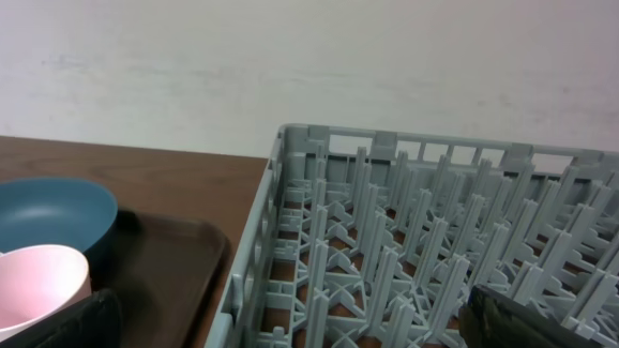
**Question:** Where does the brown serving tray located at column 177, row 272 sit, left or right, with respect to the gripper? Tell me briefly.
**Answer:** Going by the photo, left.

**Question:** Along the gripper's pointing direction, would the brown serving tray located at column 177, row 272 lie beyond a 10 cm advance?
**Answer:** Yes.

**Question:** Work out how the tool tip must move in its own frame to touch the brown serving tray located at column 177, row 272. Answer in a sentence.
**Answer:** It's 11.3 cm to the left, 15.3 cm down and 21.6 cm forward.

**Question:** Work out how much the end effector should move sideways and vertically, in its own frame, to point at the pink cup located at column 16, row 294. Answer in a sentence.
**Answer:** In the end effector's frame, pointing the fingers straight at the pink cup located at column 16, row 294 calls for a shift of 18.7 cm to the left and 9.3 cm down.

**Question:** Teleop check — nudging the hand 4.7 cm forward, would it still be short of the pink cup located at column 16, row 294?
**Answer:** Yes.

